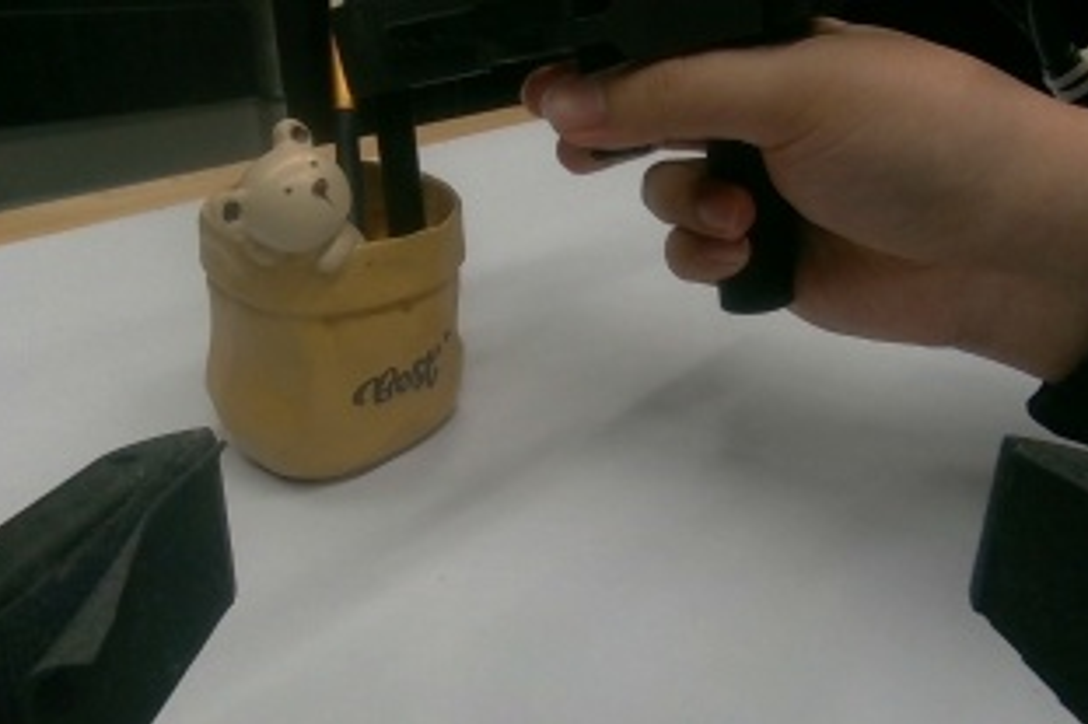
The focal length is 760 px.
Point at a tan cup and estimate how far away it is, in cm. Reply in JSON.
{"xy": [337, 344], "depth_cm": 21.3}
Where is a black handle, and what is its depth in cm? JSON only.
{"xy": [757, 288], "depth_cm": 23.5}
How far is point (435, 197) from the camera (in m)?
0.247
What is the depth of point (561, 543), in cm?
22.8
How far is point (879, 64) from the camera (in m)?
0.173
